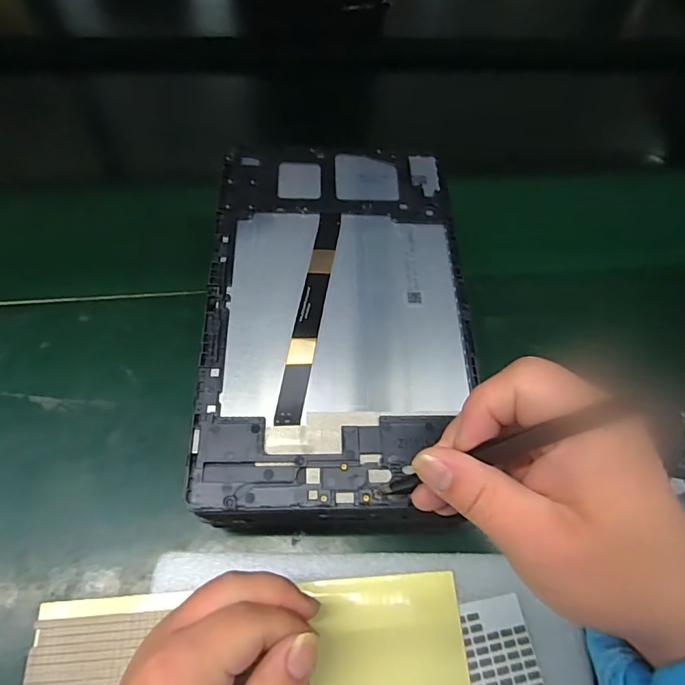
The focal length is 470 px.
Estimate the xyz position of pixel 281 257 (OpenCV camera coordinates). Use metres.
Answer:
(-0.037, -0.052, 0.289)

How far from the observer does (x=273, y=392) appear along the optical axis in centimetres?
24.7

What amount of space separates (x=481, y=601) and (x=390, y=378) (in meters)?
0.142

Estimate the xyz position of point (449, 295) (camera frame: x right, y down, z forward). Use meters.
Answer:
(0.063, -0.028, 0.282)

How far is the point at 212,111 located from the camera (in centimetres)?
88.6

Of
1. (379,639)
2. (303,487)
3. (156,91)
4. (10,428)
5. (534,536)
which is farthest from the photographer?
(156,91)

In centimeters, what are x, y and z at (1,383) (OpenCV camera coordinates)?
(-23.2, 2.8, 32.2)

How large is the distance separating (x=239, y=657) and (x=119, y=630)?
0.351 feet

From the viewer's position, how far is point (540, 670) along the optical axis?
25.4 cm

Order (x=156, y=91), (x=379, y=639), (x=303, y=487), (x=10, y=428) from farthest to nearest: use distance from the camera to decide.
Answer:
(x=156, y=91), (x=10, y=428), (x=379, y=639), (x=303, y=487)

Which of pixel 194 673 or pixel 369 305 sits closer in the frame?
pixel 194 673

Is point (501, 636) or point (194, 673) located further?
point (501, 636)

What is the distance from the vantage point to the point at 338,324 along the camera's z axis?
26.9 cm

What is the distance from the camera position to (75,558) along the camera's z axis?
0.274 m

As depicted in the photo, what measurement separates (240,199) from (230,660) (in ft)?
0.820

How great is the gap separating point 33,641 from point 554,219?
53.7 centimetres

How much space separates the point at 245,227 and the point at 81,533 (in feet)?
0.690

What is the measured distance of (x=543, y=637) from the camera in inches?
10.29

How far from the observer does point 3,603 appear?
26.1 centimetres

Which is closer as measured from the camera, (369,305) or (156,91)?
(369,305)

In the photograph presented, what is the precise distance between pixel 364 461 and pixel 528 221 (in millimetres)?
372

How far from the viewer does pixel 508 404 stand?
0.573 ft

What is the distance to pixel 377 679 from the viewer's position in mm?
246
